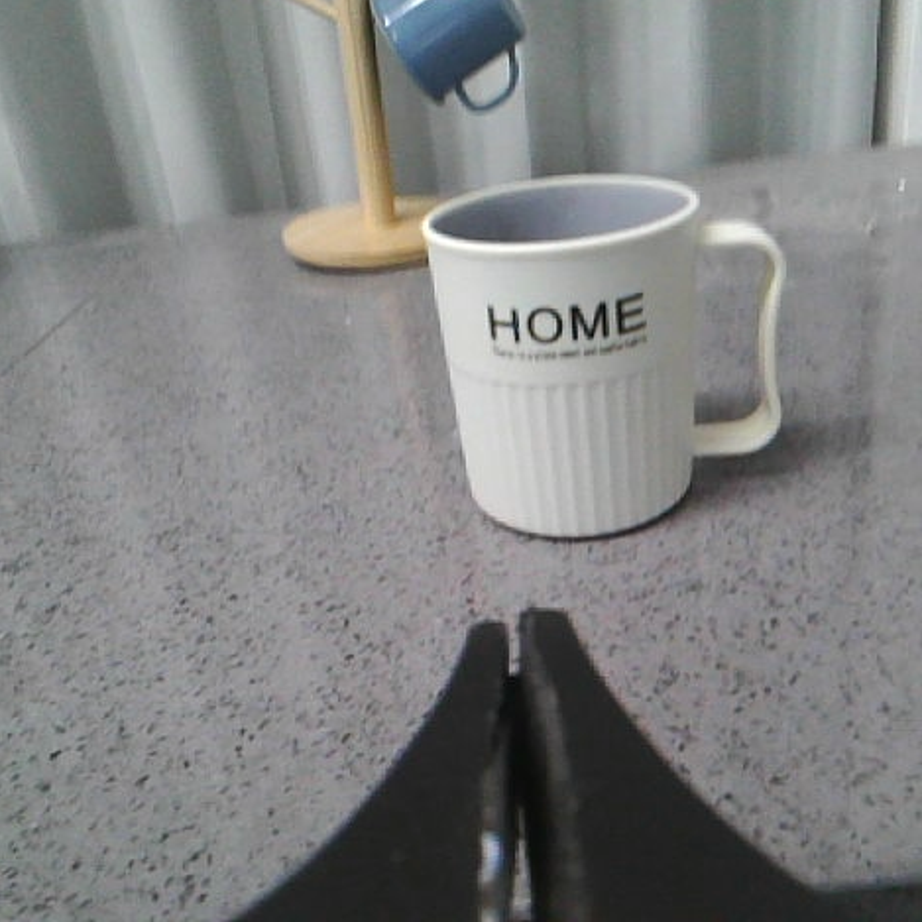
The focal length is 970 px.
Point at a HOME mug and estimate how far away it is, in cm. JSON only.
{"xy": [569, 364], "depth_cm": 27.2}
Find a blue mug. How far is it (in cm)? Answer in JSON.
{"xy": [451, 40], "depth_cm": 55.5}
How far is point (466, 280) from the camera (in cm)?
27.0
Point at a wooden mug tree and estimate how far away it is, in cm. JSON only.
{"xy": [358, 217], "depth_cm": 65.5}
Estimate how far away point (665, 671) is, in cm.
24.4
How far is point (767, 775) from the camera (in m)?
0.212
